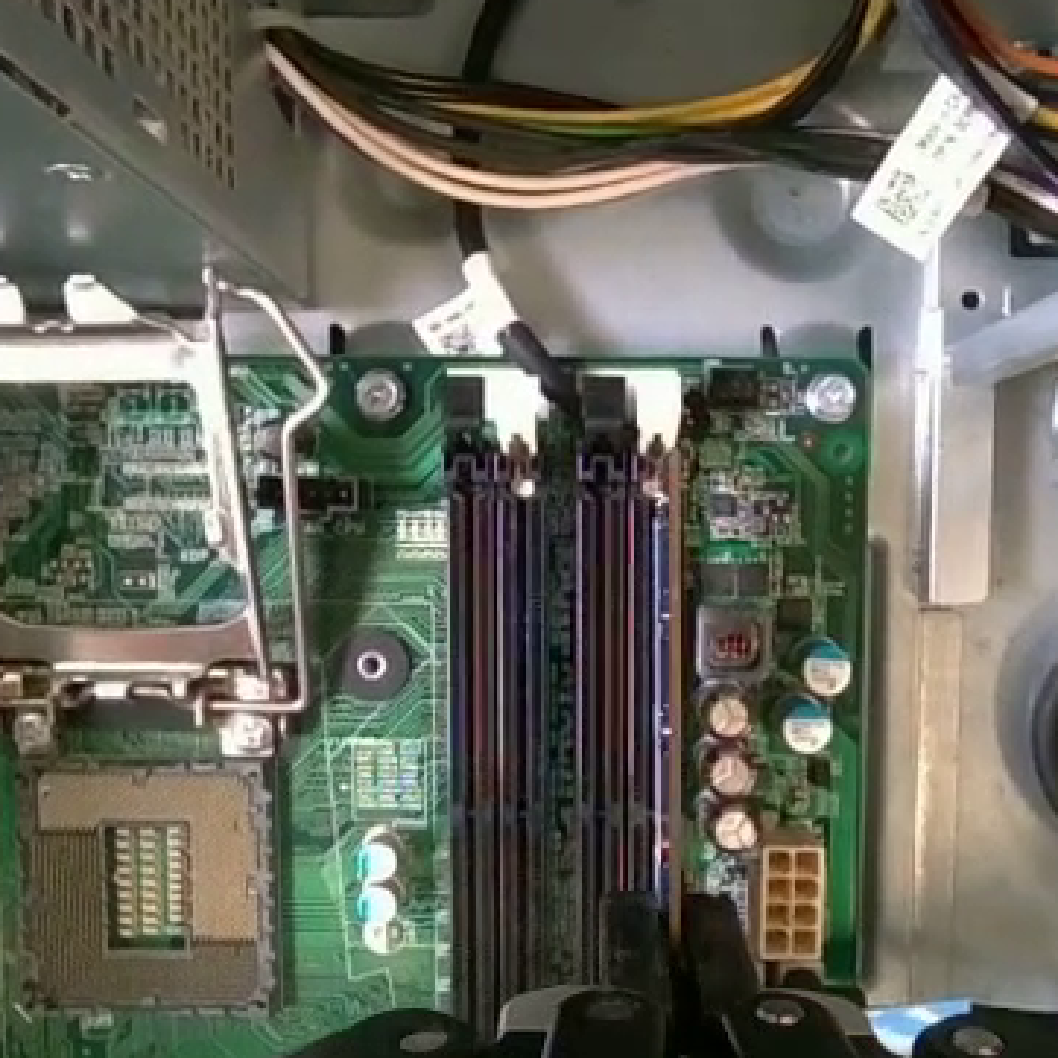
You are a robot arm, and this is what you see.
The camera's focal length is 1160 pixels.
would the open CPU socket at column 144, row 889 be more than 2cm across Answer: Yes
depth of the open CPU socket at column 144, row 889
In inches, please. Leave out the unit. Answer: 7.5
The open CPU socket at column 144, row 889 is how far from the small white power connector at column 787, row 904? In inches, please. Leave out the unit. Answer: 4.1
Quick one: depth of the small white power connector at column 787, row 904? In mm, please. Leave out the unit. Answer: 180
